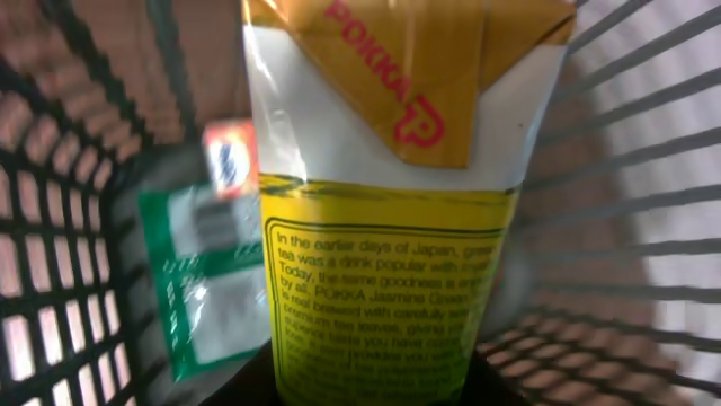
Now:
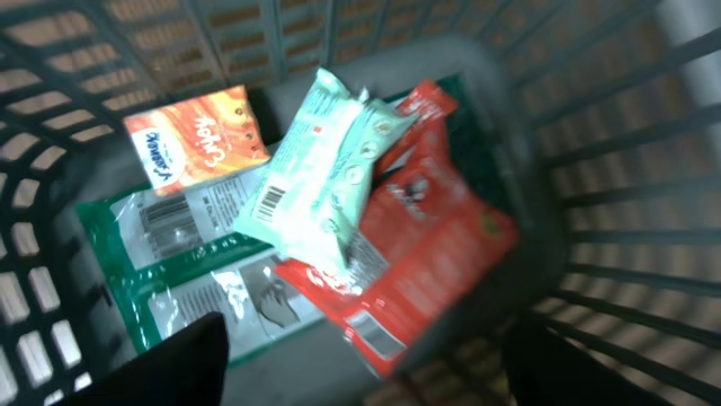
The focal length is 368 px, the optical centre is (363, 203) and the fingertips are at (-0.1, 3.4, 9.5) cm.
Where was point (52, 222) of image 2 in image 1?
[111, 204]
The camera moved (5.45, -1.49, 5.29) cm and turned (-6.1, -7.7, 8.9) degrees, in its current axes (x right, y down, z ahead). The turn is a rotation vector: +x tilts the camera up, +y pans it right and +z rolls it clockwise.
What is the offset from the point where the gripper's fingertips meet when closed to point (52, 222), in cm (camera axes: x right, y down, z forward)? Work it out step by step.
In image 1: (111, 204)
Lens distortion: small
Corrected for the turn = (111, 204) rotated by (6.1, 7.7, -8.9) degrees = (178, 199)
Disparity in x = 178 - 52 = 126 px
Pixels from centre = 178 - 363 = -185 px
Depth = (focal length × move right - pixels from centre × move ahead) / disparity = (368 × 5.45 - (-185) × 5.29) / 126 = (2005.6 - (-978.65)) / 126 = 2984.25 / 126 = 23.7 cm
Right of the camera ≈ -20.4 cm
Down from the camera ≈ 1.3 cm
From the fingertips = (right, down, depth) - fingertips = (-20.4, 1.3, 23.7) - (-0.1, 3.4, 9.5) = (-20.3, -2.1, 14.2) cm
Is that point where the fingertips would close? no
